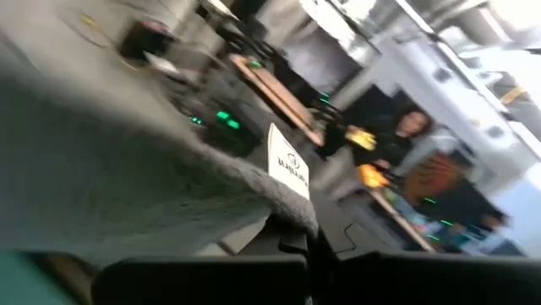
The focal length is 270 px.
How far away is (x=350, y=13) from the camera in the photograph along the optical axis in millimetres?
3090

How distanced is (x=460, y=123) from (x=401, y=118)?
61.9cm

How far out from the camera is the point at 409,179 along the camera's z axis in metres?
3.146

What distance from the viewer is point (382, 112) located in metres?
3.123

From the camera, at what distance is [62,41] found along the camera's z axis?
256.8 cm

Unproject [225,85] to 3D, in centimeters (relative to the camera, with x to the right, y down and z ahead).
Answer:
(-52.2, -78.1, 306.5)

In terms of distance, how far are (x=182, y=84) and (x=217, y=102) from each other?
0.455 metres

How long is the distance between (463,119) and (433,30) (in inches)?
40.18

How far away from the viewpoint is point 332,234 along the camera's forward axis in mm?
70

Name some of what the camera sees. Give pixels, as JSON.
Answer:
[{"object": "white label", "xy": [287, 170]}]

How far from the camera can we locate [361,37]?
10.179ft

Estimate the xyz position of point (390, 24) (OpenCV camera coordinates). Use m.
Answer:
(1.322, -1.452, 3.040)

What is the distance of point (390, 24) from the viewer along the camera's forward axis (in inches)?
119.64

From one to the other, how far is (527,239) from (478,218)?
1.667ft

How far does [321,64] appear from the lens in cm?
319.7
